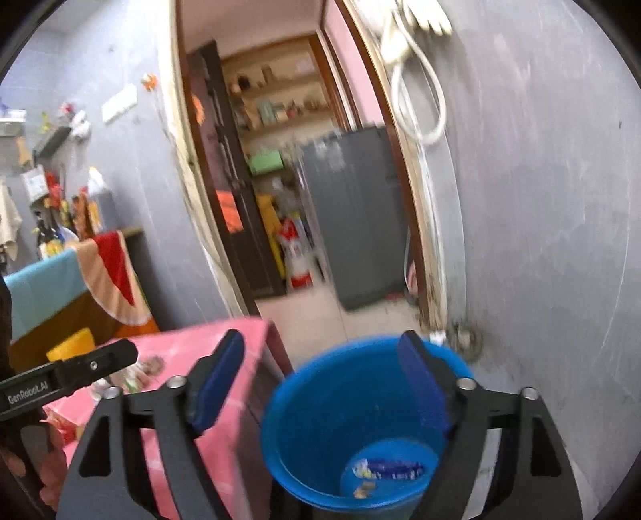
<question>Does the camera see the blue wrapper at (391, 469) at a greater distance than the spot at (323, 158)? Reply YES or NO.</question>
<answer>NO.</answer>
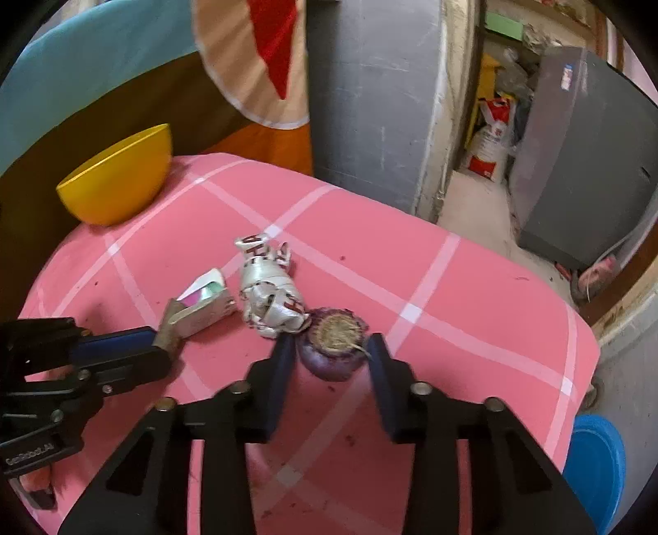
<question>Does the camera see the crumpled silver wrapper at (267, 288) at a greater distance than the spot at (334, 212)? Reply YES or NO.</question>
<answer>NO.</answer>
